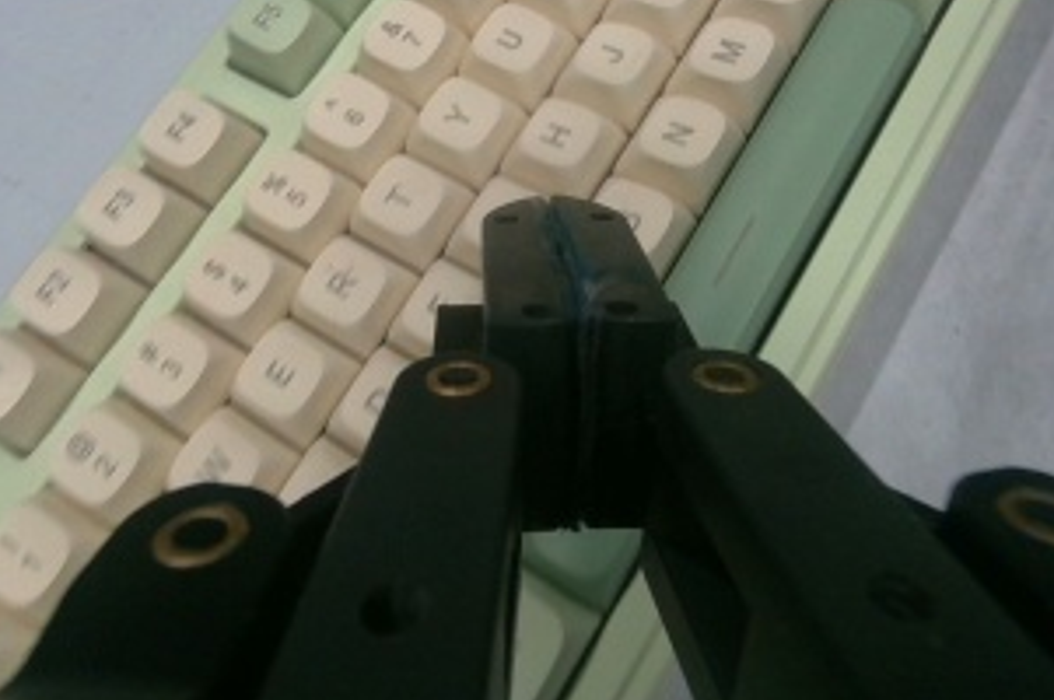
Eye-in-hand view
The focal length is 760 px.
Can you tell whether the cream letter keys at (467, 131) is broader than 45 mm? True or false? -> false
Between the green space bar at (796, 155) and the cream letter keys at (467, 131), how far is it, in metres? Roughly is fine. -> approximately 0.06 m
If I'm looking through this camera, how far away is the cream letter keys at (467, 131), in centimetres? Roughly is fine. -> approximately 16 cm
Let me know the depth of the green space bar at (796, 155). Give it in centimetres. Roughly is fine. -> approximately 14 cm
